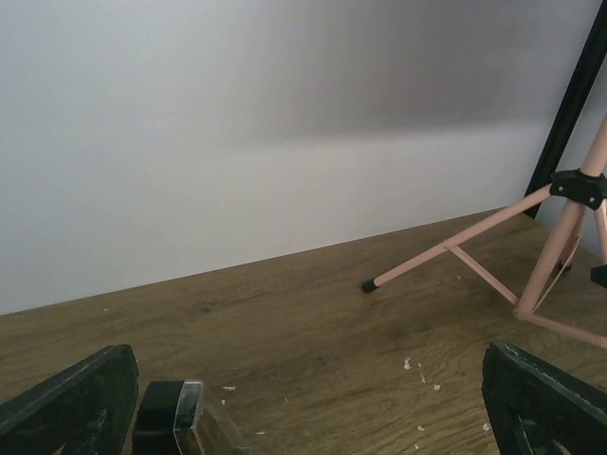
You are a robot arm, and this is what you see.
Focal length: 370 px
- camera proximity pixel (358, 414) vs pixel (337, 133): pixel (358, 414)
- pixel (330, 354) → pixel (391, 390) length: 90 millimeters
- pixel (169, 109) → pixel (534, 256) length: 692 millimeters
